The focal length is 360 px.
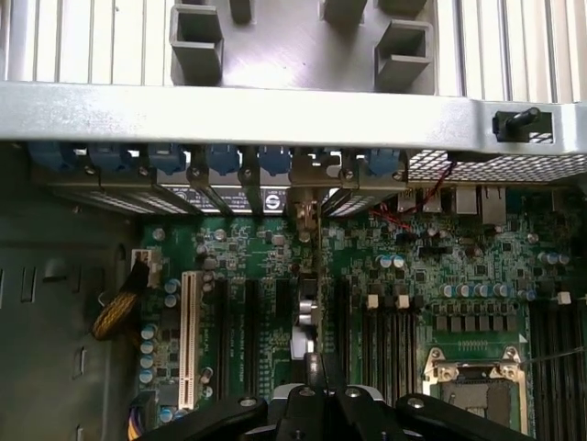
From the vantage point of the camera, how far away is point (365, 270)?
0.837 feet

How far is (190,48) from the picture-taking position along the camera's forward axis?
0.784 ft

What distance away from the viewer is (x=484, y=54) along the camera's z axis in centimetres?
30.6

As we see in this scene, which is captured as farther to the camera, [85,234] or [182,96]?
[85,234]

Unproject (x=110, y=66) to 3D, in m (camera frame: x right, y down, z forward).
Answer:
(-0.143, -0.124, 0.280)

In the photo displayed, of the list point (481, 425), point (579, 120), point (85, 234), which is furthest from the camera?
point (85, 234)

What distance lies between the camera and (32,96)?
99 mm

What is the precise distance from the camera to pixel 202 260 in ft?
0.816

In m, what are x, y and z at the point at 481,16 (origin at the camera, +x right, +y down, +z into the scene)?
(0.163, -0.181, 0.309)

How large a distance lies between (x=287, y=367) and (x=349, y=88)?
0.214 m

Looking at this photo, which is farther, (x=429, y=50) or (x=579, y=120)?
(x=429, y=50)

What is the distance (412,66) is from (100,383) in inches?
11.21

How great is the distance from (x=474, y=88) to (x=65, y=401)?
0.353 meters

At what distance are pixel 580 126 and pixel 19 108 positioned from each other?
0.165m

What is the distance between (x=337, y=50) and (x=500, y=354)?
0.853 feet

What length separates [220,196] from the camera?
174mm

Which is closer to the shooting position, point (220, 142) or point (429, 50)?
point (220, 142)

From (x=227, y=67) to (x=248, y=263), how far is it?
153 millimetres

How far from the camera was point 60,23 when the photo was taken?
0.920 feet

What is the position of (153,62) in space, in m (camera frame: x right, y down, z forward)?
(-0.110, -0.127, 0.282)

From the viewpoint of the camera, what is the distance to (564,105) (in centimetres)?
11.2

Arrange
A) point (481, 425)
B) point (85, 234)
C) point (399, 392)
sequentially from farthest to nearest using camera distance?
1. point (399, 392)
2. point (85, 234)
3. point (481, 425)

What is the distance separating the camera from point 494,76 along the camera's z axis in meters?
0.305
